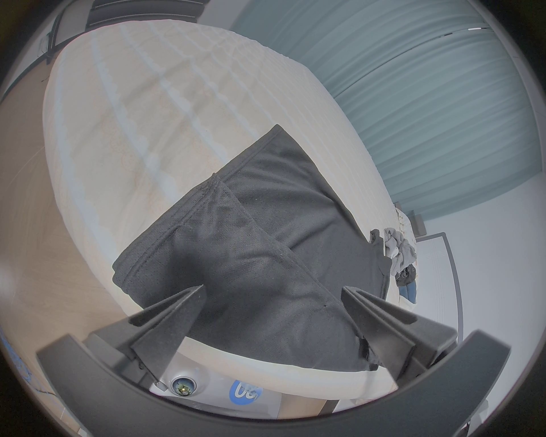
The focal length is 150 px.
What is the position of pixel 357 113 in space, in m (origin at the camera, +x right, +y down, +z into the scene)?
(0.815, -1.009, 1.104)

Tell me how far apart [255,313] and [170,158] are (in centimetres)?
18.0

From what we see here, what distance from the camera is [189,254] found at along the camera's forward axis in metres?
0.111

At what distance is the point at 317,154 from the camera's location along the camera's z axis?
0.328 metres

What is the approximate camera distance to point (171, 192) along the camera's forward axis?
0.121 metres

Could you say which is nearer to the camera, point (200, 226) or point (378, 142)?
point (200, 226)

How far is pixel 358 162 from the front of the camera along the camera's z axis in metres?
0.601

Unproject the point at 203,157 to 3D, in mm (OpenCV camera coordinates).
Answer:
(-79, -70, 150)

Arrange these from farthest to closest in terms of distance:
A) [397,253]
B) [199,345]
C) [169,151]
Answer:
[397,253]
[169,151]
[199,345]

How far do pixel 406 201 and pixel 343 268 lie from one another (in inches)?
73.66

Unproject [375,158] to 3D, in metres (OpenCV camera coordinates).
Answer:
(1.085, -0.642, 1.292)

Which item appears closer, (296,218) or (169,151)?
(169,151)

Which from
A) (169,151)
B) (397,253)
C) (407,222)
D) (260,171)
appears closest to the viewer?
(169,151)

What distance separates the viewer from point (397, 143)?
3.537 ft

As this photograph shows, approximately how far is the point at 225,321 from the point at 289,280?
3.36 inches

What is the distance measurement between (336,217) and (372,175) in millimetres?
704

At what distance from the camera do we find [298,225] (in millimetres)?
205

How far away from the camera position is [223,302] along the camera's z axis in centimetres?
11.9

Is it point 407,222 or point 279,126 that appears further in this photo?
point 407,222

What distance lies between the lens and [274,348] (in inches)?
5.21

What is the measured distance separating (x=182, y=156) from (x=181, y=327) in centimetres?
15.3

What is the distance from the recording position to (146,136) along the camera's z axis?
112 mm

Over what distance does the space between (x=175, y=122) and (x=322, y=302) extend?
0.309m
